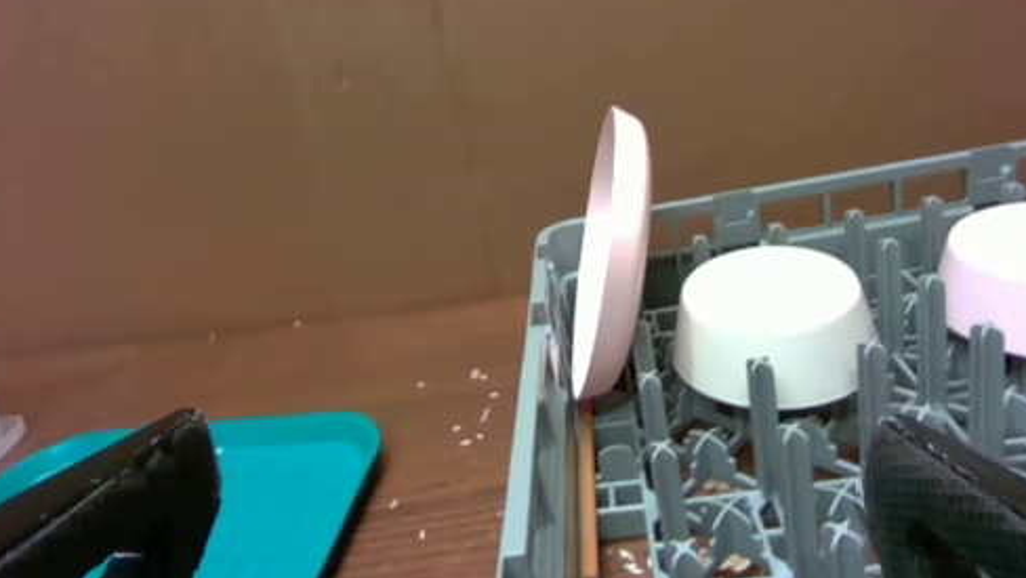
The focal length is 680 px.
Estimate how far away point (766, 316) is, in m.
0.357
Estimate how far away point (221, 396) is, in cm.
58.9
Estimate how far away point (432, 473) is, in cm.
43.5
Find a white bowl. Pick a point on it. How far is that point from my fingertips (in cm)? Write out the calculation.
Where the fingertips would meet: at (536, 449), depth ≈ 9.5 cm
White bowl: at (770, 297), depth ≈ 37.3 cm
Ahead = object depth - fingertip depth = 37.3 - 9.5 = 27.8 cm
Right of the fingertips ≈ 12.7 cm
Down from the fingertips ≈ 1.9 cm
Distance = √(ahead² + right² + down²) = √(27.8² + 12.7² + 1.9²) = 30.6 cm
